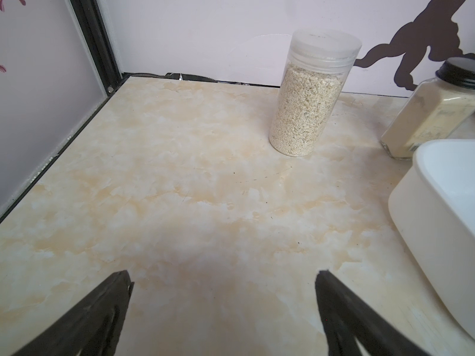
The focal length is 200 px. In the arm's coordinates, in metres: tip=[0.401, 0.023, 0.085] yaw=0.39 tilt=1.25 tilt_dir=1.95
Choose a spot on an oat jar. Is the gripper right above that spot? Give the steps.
Oat jar: pixel (307, 101)
Going straight down, the gripper lands at: (215, 318)
Gap right in the image ≈ 0.095 m
Gap up in the image ≈ 0.165 m
Image right, in the arm's axes = (cos(yaw), sin(yaw)) = (cos(0.39), sin(0.39)) = (0.925, 0.380)
Image up, in the arm's axes = (-sin(yaw), cos(yaw)) = (-0.380, 0.925)
Move = gap right * image right + gap up * image up = 0.095 * (0.925, 0.380) + 0.165 * (-0.380, 0.925) = (0.025, 0.189) m
Target = tip + move = (0.401, 0.023) + (0.025, 0.189) = (0.426, 0.212) m
Distance to move = sqrt(0.025^2 + 0.189^2) = 0.191 m
Lined up (within 0.02 m)? 0.191 >= 0.02, so no
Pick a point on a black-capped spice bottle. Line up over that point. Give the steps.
Black-capped spice bottle: pixel (436, 114)
Going straight down, the gripper lands at: (215, 318)
Gap right in the image ≈ 0.235 m
Gap up in the image ≈ 0.159 m
Image right, in the arm's axes = (cos(yaw), sin(yaw)) = (cos(0.39), sin(0.39)) = (0.925, 0.380)
Image up, in the arm's axes = (-sin(yaw), cos(yaw)) = (-0.380, 0.925)
Move = gap right * image right + gap up * image up = 0.235 * (0.925, 0.380) + 0.159 * (-0.380, 0.925) = (0.157, 0.236) m
Target = tip + move = (0.401, 0.023) + (0.157, 0.236) = (0.558, 0.259) m
Distance to move = sqrt(0.157^2 + 0.236^2) = 0.283 m
Already lined up (within 0.02 m)? 0.283 >= 0.02, so no
